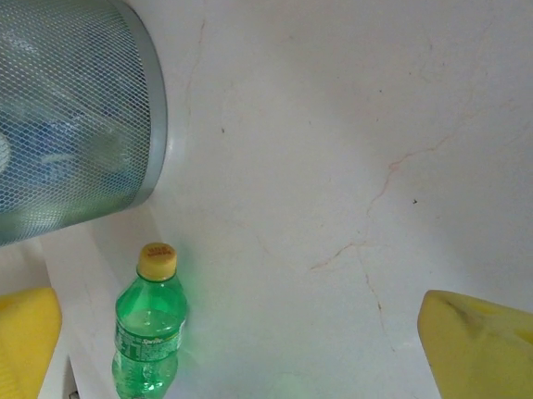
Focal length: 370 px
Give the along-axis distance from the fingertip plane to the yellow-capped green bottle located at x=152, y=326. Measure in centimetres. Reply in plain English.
Looking down the gripper's axis, the fingertips are behind the yellow-capped green bottle located at x=152, y=326 by 13.5 cm.

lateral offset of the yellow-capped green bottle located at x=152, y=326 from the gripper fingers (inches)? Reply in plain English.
Lining my fingers up with the yellow-capped green bottle located at x=152, y=326 takes a sideways move of 2.7 in to the left.

